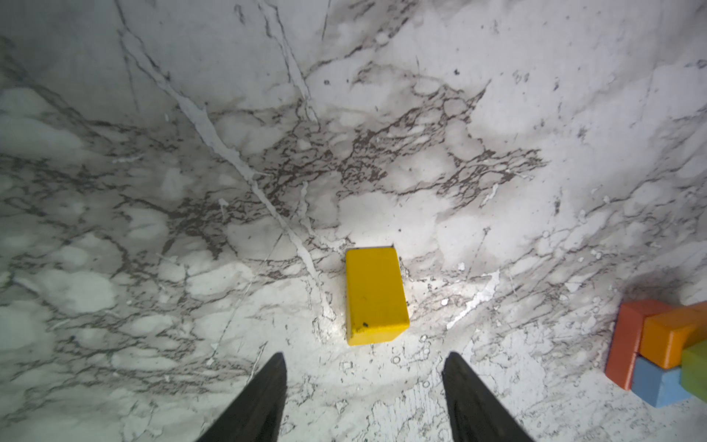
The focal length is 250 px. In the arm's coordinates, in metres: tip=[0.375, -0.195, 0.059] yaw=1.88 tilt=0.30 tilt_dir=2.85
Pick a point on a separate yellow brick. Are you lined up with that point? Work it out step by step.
Separate yellow brick: pixel (375, 295)
Spot straight below the gripper: (351, 326)
Gap right in the picture ≈ 0.014 m
Gap up in the picture ≈ 0.010 m
Picture right, in the arm's axes = (cos(yaw), sin(yaw)) = (cos(1.88), sin(1.88)) = (-0.304, 0.953)
Picture up, in the arm's axes = (-sin(yaw), cos(yaw)) = (-0.953, -0.304)
Move = gap right × picture right + gap up × picture up = 0.014 × (-0.304, 0.953) + 0.010 × (-0.953, -0.304) = (-0.014, 0.010) m
Target = tip + move = (0.375, -0.195) + (-0.014, 0.010) = (0.361, -0.185) m
Distance to move = √((-0.014)² + 0.010²) = 0.017 m
Lined up (within 0.02 m)? 0.017 < 0.02, so yes
